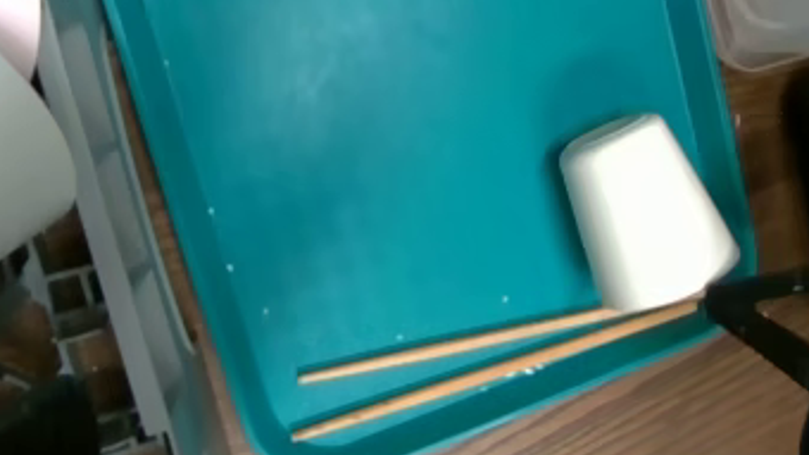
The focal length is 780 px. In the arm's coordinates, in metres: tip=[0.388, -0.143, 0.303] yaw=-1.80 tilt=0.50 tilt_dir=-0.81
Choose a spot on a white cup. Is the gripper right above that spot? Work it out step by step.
White cup: pixel (657, 239)
Going straight down, the gripper lands at: (273, 185)
Gap right in the image ≈ 0.182 m
Gap up in the image ≈ -0.024 m
Image right, in the arm's axes = (cos(yaw), sin(yaw)) = (cos(-1.80), sin(-1.80)) = (-0.227, -0.974)
Image up, in the arm's axes = (-sin(yaw), cos(yaw)) = (0.974, -0.227)
Move = gap right × image right + gap up × image up = 0.182 × (-0.227, -0.974) + (-0.024) × (0.974, -0.227) = (-0.065, -0.172) m
Target = tip + move = (0.388, -0.143) + (-0.065, -0.172) = (0.323, -0.315) m
Distance to move = √((-0.065)² + (-0.172)²) = 0.184 m
Lined up (within 0.02 m)? 0.184 ≥ 0.02, so no
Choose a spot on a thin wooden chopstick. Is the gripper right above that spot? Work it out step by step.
Thin wooden chopstick: pixel (467, 379)
Going straight down, the gripper lands at: (273, 185)
Gap right in the image ≈ 0.103 m
Gap up in the image ≈ -0.107 m
Image right, in the arm's axes = (cos(yaw), sin(yaw)) = (cos(-1.80), sin(-1.80)) = (-0.227, -0.974)
Image up, in the arm's axes = (-sin(yaw), cos(yaw)) = (0.974, -0.227)
Move = gap right × image right + gap up × image up = 0.103 × (-0.227, -0.974) + (-0.107) × (0.974, -0.227) = (-0.128, -0.076) m
Target = tip + move = (0.388, -0.143) + (-0.128, -0.076) = (0.260, -0.219) m
Distance to move = √((-0.128)² + (-0.076)²) = 0.149 m
Lined up (within 0.02 m)? 0.149 ≥ 0.02, so no
